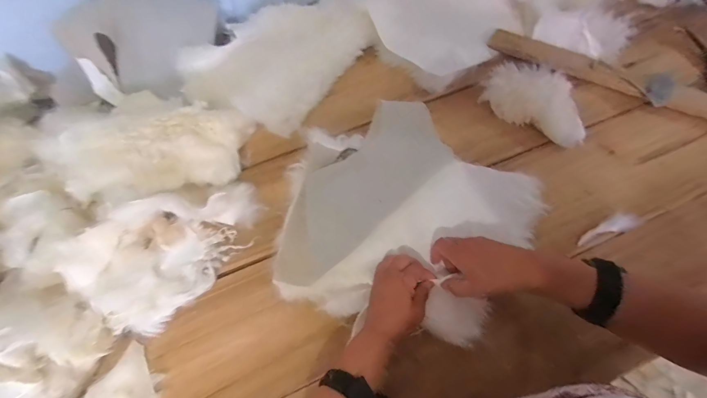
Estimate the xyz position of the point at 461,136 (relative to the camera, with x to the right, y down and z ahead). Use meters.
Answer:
(0.204, -0.118, 0.572)

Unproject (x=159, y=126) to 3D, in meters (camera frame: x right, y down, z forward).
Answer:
(-0.328, -0.122, 0.512)

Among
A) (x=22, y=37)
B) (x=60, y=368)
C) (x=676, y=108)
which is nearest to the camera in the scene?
(x=60, y=368)

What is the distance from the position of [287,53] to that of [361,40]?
0.578ft

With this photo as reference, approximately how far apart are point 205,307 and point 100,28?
52.9cm

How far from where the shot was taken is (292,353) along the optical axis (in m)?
0.433

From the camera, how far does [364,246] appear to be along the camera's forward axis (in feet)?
1.537

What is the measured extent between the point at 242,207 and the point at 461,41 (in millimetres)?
592

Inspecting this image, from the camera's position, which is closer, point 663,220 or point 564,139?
point 663,220

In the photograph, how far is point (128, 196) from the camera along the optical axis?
481 millimetres

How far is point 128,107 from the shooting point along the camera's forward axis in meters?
0.615

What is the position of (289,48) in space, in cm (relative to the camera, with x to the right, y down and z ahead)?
(-12.3, -29.0, 58.7)

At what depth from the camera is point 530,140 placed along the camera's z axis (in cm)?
55.0

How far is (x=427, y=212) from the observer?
490mm

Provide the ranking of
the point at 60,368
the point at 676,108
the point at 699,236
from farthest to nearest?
the point at 676,108, the point at 699,236, the point at 60,368

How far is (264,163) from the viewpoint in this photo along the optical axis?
559mm

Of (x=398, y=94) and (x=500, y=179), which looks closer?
(x=500, y=179)

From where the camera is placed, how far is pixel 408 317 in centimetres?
38.9

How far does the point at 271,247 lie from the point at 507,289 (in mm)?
348

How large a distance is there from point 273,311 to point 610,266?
43.8cm

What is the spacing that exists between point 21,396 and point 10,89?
2.030 ft

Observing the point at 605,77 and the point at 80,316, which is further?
the point at 605,77

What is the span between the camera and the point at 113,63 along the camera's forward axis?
0.579 metres
